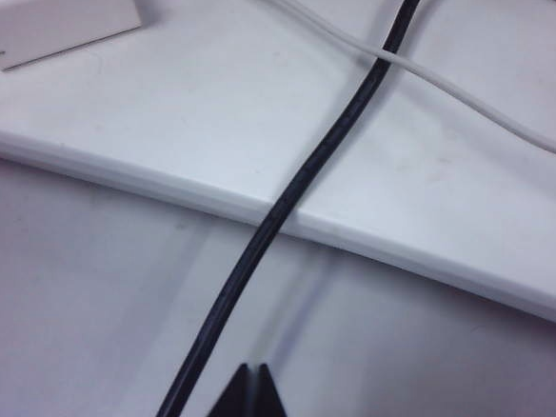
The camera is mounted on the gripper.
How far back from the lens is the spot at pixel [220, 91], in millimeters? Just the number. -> 190
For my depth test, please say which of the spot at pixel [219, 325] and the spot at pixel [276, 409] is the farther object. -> spot at pixel [219, 325]
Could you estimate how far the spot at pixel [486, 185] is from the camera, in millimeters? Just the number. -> 163
